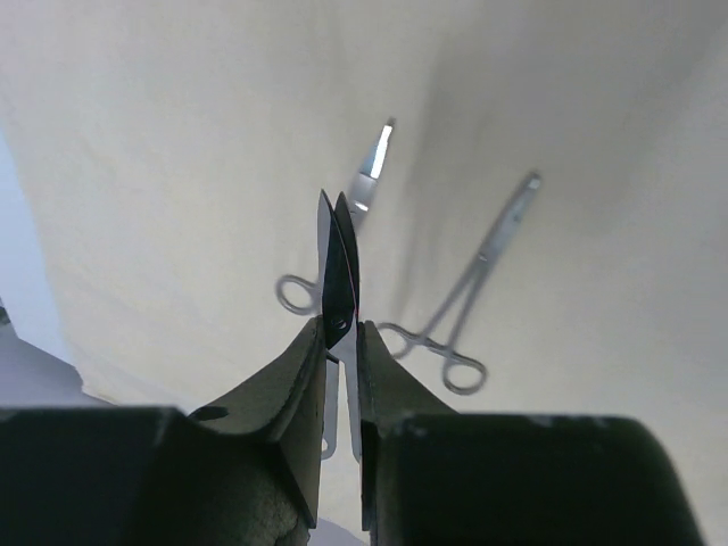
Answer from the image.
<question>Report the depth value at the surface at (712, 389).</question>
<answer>about 20.2cm</answer>
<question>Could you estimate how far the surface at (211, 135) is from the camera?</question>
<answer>about 21.9cm</answer>
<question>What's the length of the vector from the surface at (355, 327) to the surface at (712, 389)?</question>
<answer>about 17.7cm</answer>
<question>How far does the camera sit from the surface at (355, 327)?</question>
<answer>about 14.4cm</answer>
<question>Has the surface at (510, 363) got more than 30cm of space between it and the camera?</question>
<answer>nope</answer>
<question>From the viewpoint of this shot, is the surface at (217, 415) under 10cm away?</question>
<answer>yep</answer>
